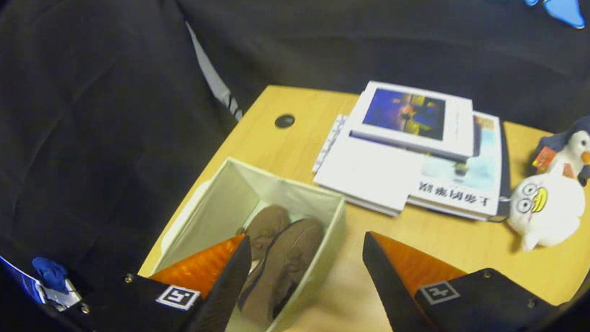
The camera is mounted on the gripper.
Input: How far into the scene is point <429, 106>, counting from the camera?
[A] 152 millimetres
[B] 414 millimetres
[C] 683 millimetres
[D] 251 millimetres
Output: [B] 414 millimetres
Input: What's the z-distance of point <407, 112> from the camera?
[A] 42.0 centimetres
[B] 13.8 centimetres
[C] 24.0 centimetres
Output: [A] 42.0 centimetres
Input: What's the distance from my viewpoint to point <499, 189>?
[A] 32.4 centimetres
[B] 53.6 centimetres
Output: [A] 32.4 centimetres
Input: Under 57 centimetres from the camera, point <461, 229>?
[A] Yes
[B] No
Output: [A] Yes
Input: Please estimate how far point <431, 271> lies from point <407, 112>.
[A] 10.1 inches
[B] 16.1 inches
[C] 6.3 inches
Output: [B] 16.1 inches
